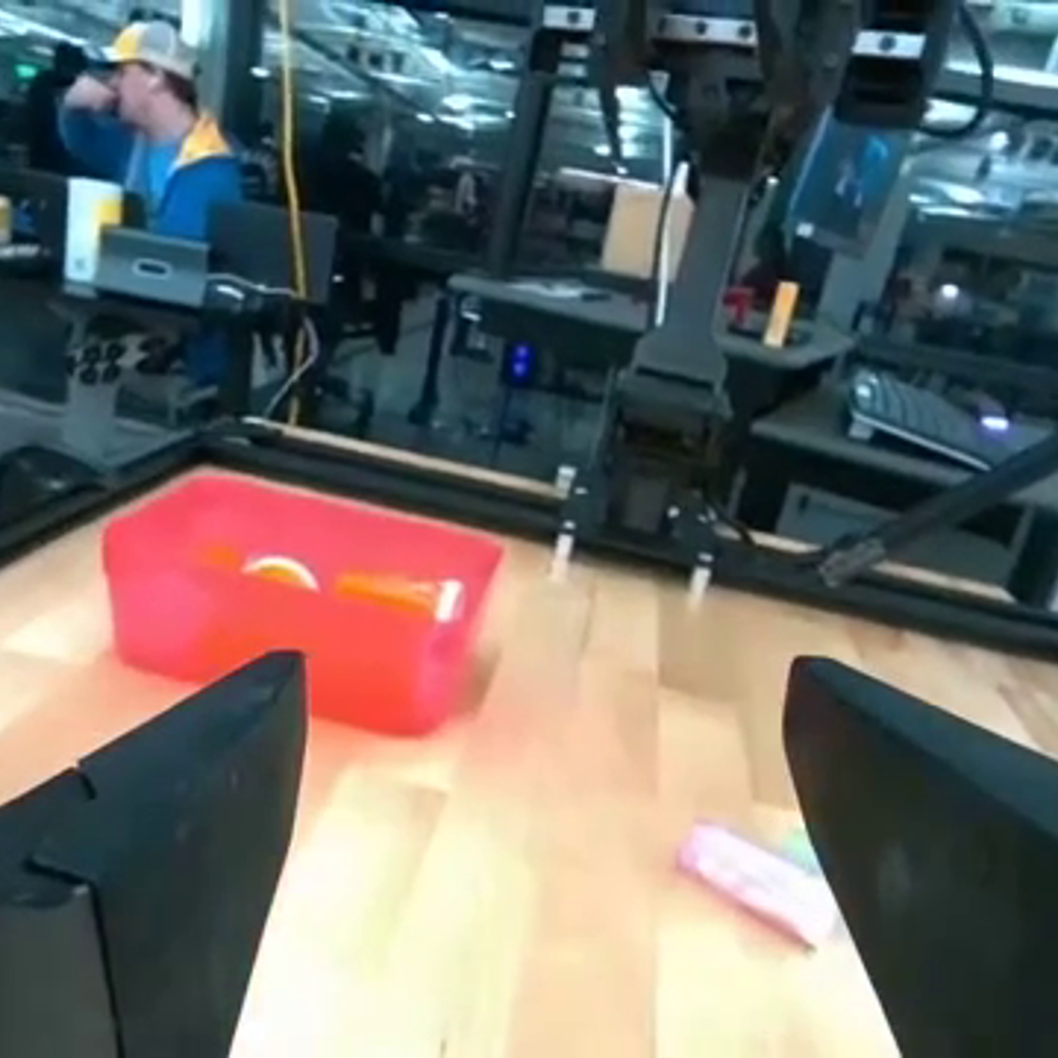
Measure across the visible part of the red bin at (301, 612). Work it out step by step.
Physical span ≈ 18.0 cm
Opposite edges: (104, 555), (478, 644)
Span in pixels = √((478 − 104)² + (644 − 555)²) = 384 px
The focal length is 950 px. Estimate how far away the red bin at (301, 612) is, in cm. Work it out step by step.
Distance = focal length × physical span ÷ span in pixels = 950 × 18.0 ÷ 384 = 44.5 cm
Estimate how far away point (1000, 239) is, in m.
3.361
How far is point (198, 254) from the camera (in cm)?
195.5
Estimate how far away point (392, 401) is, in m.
3.462
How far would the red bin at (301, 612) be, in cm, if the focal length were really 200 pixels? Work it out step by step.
Distance = focal length × physical span ÷ span in pixels = 200 × 18.0 ÷ 384 = 9.4 cm
